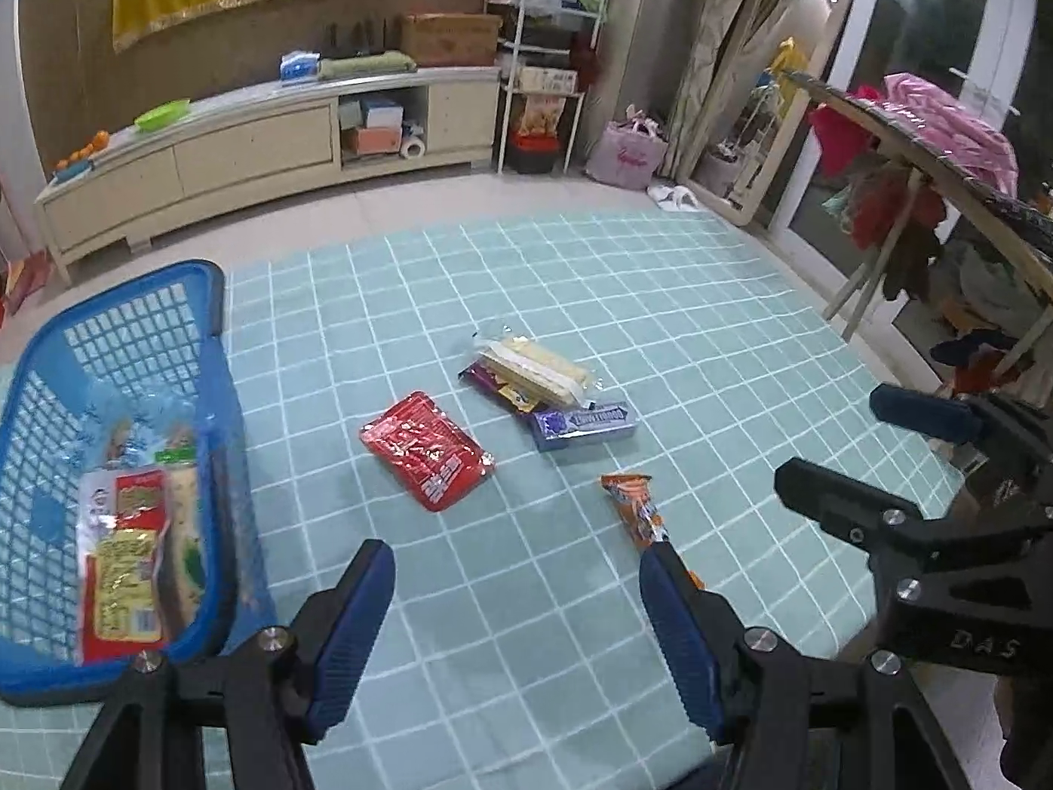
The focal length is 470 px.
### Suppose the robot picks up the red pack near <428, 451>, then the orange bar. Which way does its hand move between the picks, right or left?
Right

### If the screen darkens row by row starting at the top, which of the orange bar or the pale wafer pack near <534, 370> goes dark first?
The pale wafer pack

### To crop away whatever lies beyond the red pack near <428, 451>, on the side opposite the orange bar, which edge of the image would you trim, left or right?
Left

